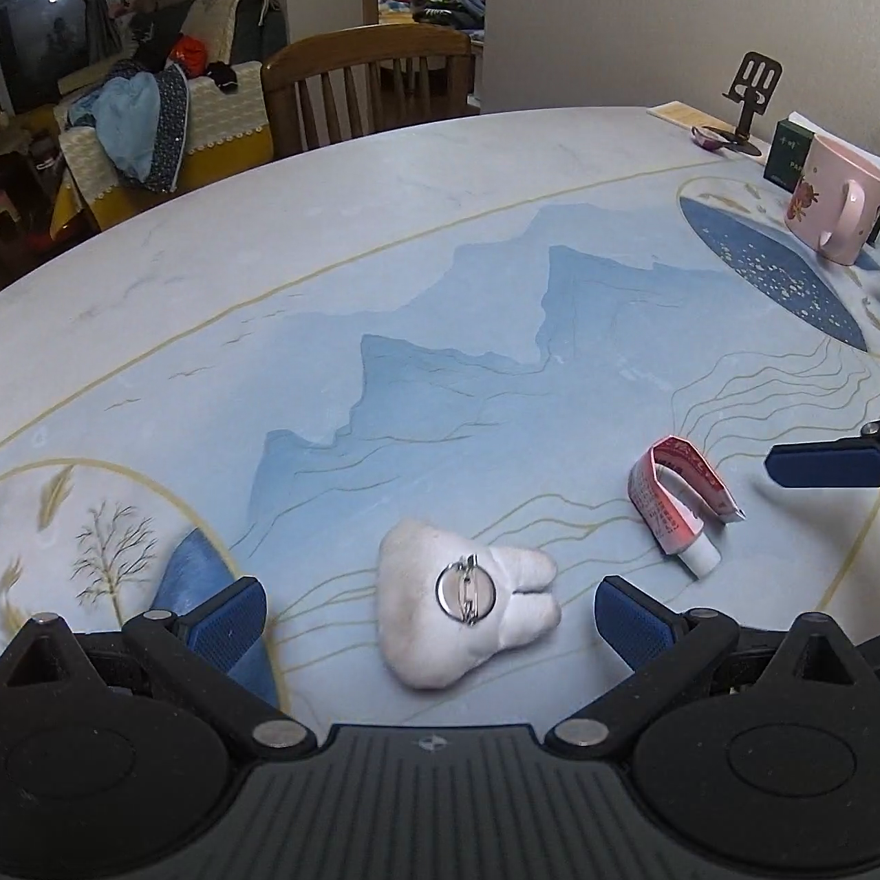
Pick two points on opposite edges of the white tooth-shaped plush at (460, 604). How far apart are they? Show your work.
Actual size ~ 5.5 cm
Edges: (376, 604), (557, 604)
Apparent size = 557 - 376 = 181 px
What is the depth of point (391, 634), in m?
0.14
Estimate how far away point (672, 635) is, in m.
0.09
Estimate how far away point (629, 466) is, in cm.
20.1
